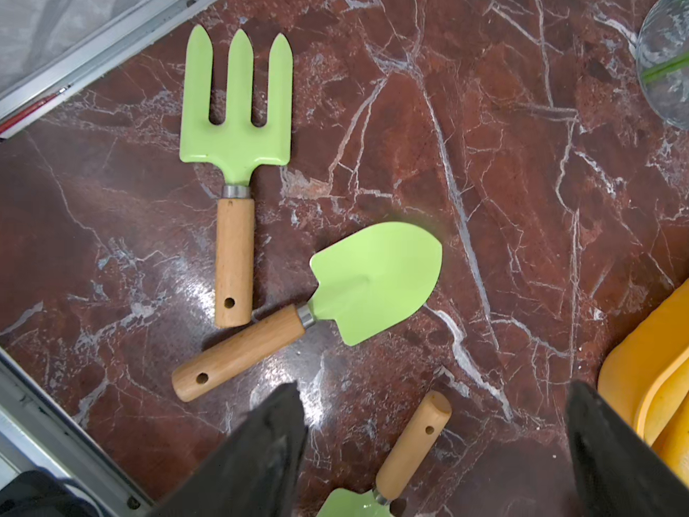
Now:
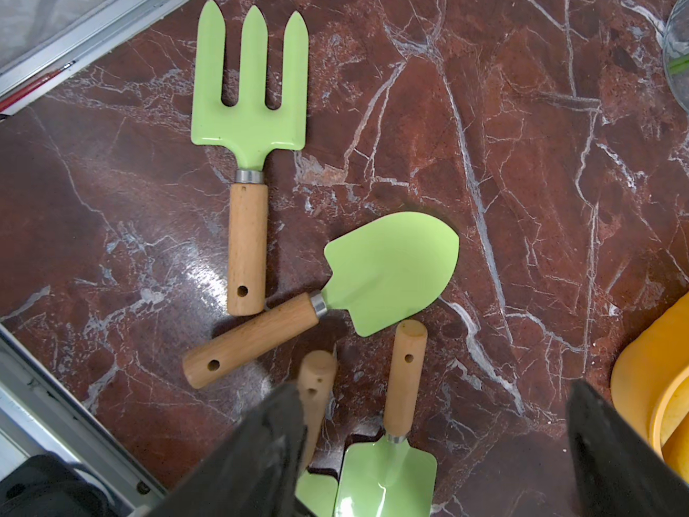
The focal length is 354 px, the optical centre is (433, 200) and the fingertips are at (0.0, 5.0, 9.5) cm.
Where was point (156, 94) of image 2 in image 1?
[146, 115]
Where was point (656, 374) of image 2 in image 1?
[638, 377]
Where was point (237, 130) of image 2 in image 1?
[224, 147]
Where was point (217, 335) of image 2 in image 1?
[206, 348]
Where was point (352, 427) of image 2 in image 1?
[341, 437]
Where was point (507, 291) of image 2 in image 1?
[492, 297]
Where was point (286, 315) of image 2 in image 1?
[273, 327]
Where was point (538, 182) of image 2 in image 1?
[519, 190]
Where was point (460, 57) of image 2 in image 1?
[439, 72]
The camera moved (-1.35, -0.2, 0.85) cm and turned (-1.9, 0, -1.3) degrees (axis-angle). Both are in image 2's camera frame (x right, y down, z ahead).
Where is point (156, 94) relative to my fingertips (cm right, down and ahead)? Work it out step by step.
Same point in image 1: (146, 115)
Lens distortion: small
With the camera's turn undone = (146, 115) rotated by (1.9, 0, 1.3) degrees = (146, 96)
Disparity in x = 146 − 156 = -10 px
Pixels from centre = 146 − 433 = -287 px
Depth = (focal length × move right − pixels from centre × move ahead) / disparity = (354 × (-1.35) − (-287) × 0.85) / (-10) = (-477.9 − (-243.95)) / (-10) = -233.95 / (-10) = 23.4 cm
Right of the camera ≈ -18.3 cm
Down from the camera ≈ -6.6 cm
Offset = (right, down, depth) − fingertips = (-18.3, -6.6, 23.4) − (0.0, 5.0, 9.5) = (-18.3, -11.6, 13.9) cm
Would the fingertips close on that exact spot? no
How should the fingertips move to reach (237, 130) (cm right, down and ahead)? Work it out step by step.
Same point in image 1: (224, 147)
Lens distortion: small
With the camera's turn undone = (224, 147) rotated by (1.9, 0, 1.3) degrees = (224, 130)
Disparity in x = 224 − 237 = -13 px
Pixels from centre = 224 − 433 = -209 px
Depth = (focal length × move right − pixels from centre × move ahead) / disparity = (354 × (-1.35) − (-209) × 0.85) / (-13) = (-477.9 − (-177.65)) / (-13) = -300.25 / (-13) = 23.1 cm
Right of the camera ≈ -12.8 cm
Down from the camera ≈ -4.3 cm
Offset = (right, down, depth) − fingertips = (-12.8, -4.3, 23.1) − (0.0, 5.0, 9.5) = (-12.8, -9.3, 13.6) cm
Would the fingertips close on that exact spot? no
